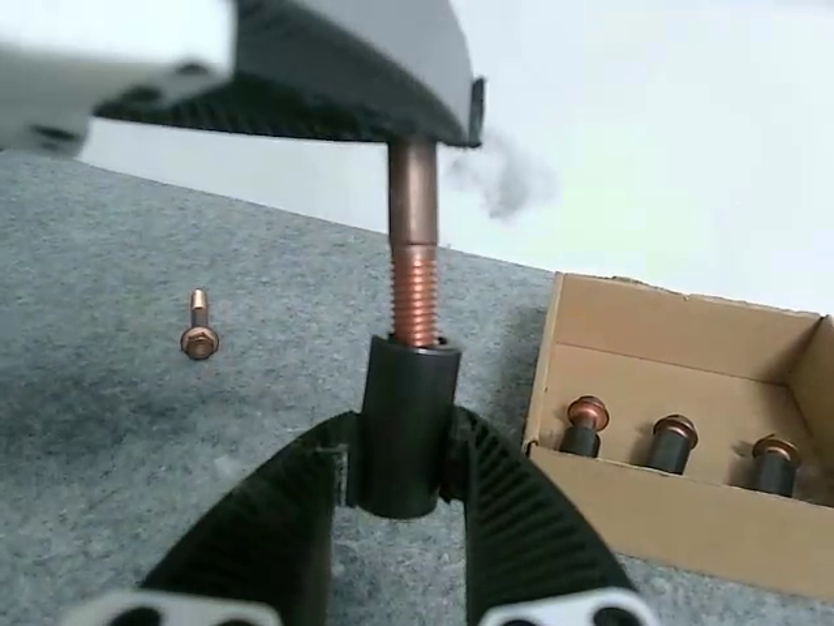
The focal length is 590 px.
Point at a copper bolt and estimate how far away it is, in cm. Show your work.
Pixel: (412, 159)
Endpoints: (412, 140), (414, 346)
Size in pixels = √((414 - 412)² + (346 - 140)²) = 206 px
Actual size ≈ 4.0 cm
Depth = focal length × actual size / size in pixels = 590 × 4.0 / 206 = 11.5 cm
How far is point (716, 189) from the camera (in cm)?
39.9
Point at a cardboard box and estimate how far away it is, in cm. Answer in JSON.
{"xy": [743, 368], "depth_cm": 35.4}
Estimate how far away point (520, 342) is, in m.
0.380
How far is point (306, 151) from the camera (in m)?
0.511
